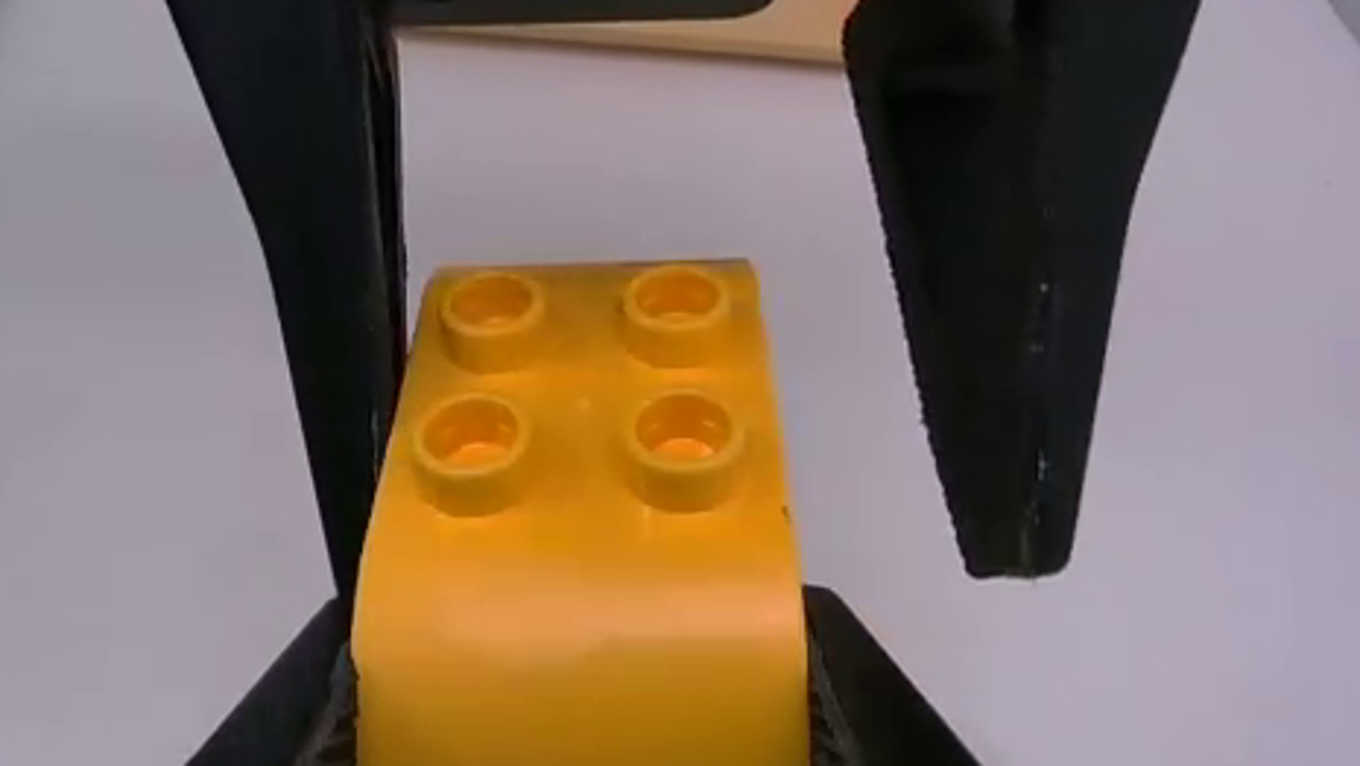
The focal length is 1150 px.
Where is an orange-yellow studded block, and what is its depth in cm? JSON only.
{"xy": [580, 723], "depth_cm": 7.6}
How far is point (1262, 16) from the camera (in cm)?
56.9
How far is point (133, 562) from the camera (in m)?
0.322
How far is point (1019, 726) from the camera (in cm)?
31.8
